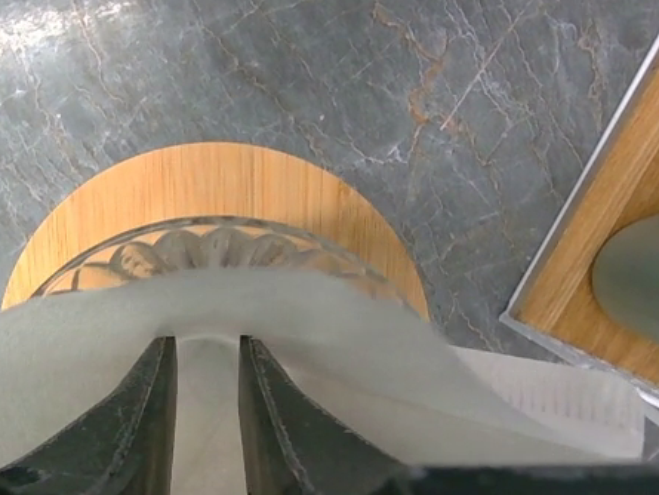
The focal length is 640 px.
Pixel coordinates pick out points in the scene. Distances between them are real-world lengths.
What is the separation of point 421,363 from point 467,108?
200 millimetres

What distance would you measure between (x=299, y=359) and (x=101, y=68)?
0.202 m

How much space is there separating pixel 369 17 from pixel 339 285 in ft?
0.643

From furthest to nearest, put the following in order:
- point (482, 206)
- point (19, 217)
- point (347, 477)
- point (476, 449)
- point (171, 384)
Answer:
point (482, 206), point (19, 217), point (476, 449), point (171, 384), point (347, 477)

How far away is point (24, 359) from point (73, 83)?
19.5 cm

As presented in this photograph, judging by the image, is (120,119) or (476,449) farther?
(120,119)

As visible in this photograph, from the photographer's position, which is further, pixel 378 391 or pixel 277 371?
pixel 378 391

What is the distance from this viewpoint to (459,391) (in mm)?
149

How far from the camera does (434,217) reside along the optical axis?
32.8 cm

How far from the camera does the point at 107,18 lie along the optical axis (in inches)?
11.11

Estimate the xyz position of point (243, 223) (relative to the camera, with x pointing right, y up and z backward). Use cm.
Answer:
(-2.0, 0.5, -14.4)

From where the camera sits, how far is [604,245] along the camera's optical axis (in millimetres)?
333

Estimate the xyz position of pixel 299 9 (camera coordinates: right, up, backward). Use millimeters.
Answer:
(-15, 108, -298)

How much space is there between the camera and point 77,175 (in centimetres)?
29.2

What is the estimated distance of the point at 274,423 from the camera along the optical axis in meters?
0.092

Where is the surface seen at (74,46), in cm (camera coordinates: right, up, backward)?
(-11.7, 9.3, -28.2)

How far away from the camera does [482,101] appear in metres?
0.322

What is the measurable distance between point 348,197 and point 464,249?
0.175 m

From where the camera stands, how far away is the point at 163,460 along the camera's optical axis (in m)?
0.099

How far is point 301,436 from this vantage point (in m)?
0.088

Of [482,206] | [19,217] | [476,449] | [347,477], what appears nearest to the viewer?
[347,477]

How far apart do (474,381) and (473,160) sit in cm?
19.4

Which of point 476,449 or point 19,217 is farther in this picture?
point 19,217
